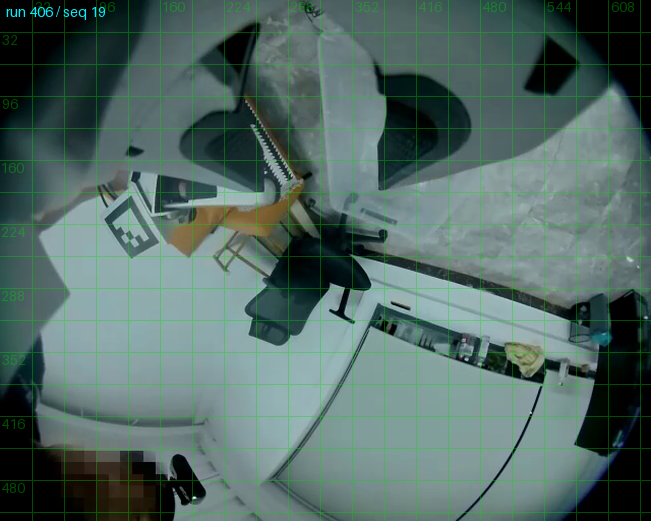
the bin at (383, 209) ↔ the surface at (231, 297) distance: 138 centimeters
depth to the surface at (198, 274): 100 centimeters
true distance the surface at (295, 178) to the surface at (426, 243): 91 centimeters
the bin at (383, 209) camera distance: 64 centimeters
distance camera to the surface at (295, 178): 70 centimeters
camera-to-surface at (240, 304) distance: 135 centimeters
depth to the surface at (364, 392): 96 centimeters
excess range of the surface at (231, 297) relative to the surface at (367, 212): 63 centimeters
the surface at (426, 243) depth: 91 centimeters
